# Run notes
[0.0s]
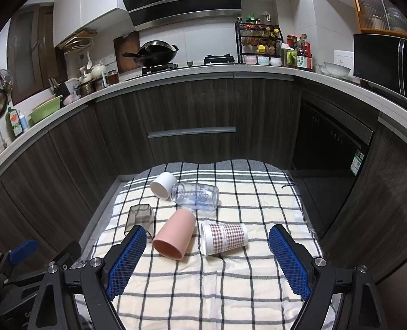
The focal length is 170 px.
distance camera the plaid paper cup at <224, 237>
313 mm
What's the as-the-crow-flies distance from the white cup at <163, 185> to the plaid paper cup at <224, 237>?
235 mm
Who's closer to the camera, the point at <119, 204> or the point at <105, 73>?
the point at <119, 204>
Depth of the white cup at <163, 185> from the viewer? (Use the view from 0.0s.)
469 mm
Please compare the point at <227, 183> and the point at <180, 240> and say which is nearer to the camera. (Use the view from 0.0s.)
the point at <180, 240>
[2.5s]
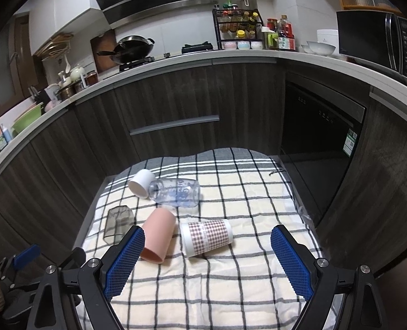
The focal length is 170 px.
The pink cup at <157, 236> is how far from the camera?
293 mm
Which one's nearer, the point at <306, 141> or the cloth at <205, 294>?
the cloth at <205, 294>
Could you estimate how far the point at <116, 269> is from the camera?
66 mm
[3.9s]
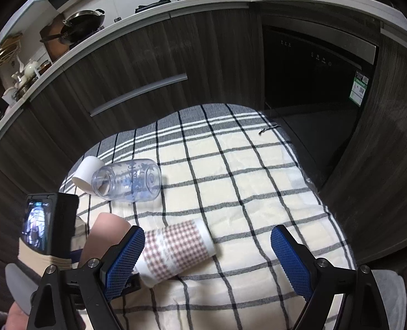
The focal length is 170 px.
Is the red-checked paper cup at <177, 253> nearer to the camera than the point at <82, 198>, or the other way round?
the red-checked paper cup at <177, 253>
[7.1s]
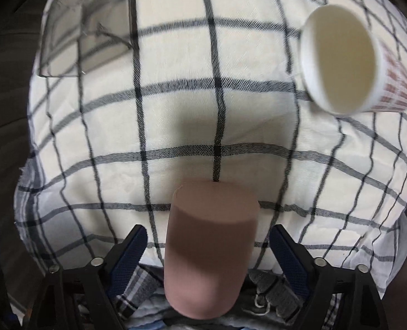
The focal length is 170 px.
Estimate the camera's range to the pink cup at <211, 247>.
86 mm
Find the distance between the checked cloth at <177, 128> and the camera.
115 mm
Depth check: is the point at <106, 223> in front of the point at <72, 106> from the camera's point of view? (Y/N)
N
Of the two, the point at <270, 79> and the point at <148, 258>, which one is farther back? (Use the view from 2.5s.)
the point at <270, 79>
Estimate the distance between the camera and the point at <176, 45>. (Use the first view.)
1205 mm
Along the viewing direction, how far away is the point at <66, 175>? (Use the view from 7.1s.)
144 mm
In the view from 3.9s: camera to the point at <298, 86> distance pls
523 mm
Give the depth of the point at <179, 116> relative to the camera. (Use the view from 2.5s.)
992 mm
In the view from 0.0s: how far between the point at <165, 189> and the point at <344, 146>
649 mm
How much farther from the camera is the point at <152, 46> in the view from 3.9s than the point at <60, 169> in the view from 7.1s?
481 mm
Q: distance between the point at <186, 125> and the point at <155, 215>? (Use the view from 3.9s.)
215 mm
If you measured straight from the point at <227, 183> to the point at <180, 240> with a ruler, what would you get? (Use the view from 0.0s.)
265 mm
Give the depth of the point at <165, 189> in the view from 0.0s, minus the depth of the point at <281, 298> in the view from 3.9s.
327 mm
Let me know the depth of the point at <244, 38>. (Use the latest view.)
88 mm
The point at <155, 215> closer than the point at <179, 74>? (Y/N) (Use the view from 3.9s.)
Y
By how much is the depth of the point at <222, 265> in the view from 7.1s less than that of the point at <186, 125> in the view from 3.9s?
298 mm
